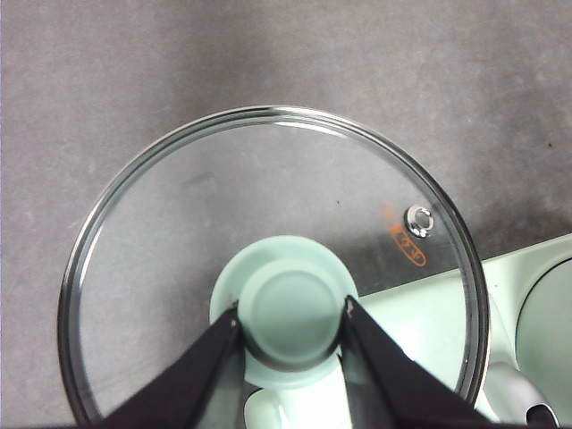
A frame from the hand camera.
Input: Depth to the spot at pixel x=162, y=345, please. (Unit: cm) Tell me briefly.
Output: Somewhere near 34.3cm.
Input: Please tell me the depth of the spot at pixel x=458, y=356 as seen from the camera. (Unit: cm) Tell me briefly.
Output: Estimated at 23.9cm.
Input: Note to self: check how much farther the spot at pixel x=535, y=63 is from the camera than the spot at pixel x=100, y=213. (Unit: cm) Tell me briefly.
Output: Close to 28.0cm.
